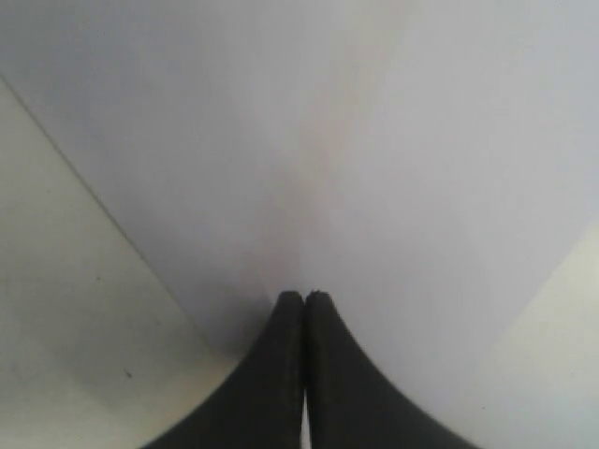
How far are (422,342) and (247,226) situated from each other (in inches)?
3.07

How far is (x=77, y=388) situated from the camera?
98 millimetres

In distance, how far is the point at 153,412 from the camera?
108 mm

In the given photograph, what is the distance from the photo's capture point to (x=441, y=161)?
15.0 cm

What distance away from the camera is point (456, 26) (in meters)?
0.15

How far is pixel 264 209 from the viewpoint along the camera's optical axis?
0.385ft

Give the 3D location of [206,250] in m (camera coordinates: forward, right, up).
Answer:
(0.110, -0.022, -0.011)

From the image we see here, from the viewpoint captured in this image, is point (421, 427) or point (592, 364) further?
point (592, 364)

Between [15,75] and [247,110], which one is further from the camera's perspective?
[247,110]

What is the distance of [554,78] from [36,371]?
192 mm

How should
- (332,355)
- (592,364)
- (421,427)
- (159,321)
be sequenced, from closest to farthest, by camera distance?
(421,427) → (332,355) → (159,321) → (592,364)

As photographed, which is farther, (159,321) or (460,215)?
(460,215)

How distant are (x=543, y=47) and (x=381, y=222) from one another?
0.10m

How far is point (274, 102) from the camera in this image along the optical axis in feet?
0.38

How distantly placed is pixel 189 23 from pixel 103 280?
6.0 cm

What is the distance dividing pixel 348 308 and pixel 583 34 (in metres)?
0.15

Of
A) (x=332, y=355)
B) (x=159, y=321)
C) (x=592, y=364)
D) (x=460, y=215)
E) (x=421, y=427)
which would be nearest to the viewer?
(x=421, y=427)

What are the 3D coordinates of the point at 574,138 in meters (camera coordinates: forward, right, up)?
(0.190, 0.113, 0.026)

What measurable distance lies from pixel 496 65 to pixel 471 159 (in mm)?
34

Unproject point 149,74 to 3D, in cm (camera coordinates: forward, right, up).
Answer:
(10.1, -3.2, 2.8)

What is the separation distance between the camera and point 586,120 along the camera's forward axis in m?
0.19

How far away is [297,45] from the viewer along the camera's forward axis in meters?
0.12

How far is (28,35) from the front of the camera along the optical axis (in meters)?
0.09
